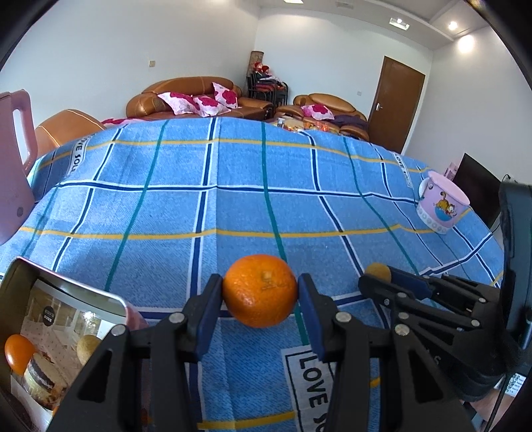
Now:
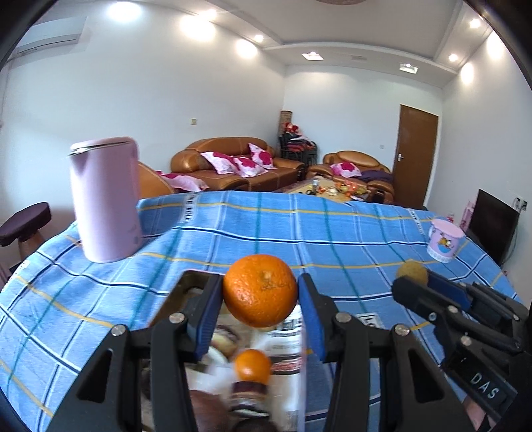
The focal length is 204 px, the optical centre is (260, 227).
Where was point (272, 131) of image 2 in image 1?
[241, 71]
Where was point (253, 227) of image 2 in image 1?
[145, 169]
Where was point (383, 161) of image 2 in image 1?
[359, 108]
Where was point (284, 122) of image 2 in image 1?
[254, 62]
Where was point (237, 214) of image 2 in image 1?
[128, 154]
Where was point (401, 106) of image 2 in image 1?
[385, 58]
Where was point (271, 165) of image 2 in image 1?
[236, 104]
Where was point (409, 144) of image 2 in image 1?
[389, 95]
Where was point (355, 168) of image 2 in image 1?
[328, 111]
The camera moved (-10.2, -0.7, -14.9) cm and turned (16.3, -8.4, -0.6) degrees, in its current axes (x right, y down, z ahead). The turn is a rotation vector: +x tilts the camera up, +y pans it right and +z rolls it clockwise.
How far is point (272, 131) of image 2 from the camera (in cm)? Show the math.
Match in image 1: (241, 71)
Lens distortion: too large to triangulate
Estimated depth ≈ 394.6 cm
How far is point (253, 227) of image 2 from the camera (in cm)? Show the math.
Match in image 1: (145, 169)
Lens distortion: too large to triangulate
Estimated depth ≈ 41.4 cm
